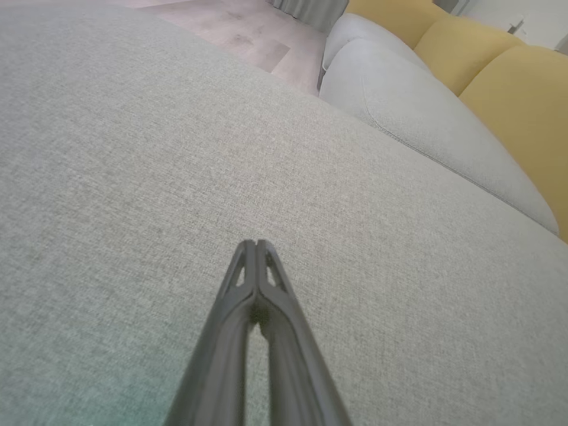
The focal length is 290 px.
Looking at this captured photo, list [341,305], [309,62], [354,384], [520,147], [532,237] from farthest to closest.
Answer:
[309,62], [520,147], [532,237], [341,305], [354,384]

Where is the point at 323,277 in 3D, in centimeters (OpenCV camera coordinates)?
(2.2, 3.6, 16.5)

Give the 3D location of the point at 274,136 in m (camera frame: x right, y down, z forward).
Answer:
(-0.008, -0.062, 0.240)

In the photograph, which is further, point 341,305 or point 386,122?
point 386,122

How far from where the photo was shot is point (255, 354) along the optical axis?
122 mm

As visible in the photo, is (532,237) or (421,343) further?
(532,237)

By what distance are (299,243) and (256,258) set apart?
84 mm

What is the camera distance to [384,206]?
240 mm

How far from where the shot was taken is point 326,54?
1.778m

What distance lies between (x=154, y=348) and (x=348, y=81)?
3.002ft

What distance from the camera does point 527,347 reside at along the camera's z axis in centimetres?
20.4

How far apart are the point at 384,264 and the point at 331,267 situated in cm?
4.3

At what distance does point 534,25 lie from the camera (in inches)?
68.21

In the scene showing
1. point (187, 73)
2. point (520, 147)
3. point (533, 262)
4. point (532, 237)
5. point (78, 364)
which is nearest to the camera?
point (78, 364)

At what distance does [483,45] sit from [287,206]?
5.986ft

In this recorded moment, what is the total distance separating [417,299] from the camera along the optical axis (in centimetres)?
18.6

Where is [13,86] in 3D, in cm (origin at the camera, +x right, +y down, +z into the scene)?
(-16.4, -7.8, 15.8)

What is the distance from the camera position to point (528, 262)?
0.293 m

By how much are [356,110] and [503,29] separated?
209.2cm

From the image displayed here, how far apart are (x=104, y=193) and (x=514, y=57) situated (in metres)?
1.650

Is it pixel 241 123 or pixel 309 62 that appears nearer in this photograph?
pixel 241 123

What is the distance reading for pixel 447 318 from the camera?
0.614 feet

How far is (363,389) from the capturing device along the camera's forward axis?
13.6 centimetres
